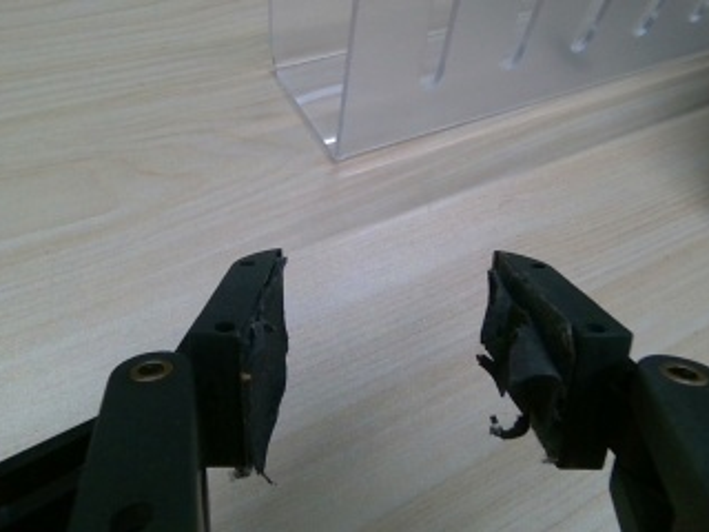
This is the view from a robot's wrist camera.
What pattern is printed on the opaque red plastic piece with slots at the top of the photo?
The slotted plastic piece isn't opaque red; it is clear and has no visible printed pattern.
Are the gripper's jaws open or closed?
Open
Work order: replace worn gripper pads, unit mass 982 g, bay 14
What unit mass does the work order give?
982 g
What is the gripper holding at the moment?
The gripper isn't holding anything.
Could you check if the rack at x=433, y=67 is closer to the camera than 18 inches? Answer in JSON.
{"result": true}
